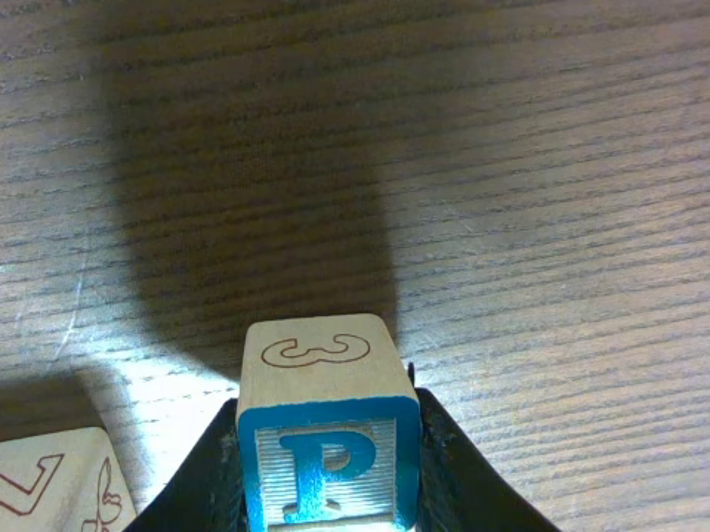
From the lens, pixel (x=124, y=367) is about 10.1 centimetres away.
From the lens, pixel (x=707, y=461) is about 13.8 centimetres away.
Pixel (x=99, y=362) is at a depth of 9.9 centimetres.
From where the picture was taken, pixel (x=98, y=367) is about 10.0 centimetres away.
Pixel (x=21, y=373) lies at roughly 9.7 centimetres from the camera.
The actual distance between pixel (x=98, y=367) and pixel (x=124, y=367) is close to 0.6 centimetres.
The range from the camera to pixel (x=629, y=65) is 9.7 centimetres.
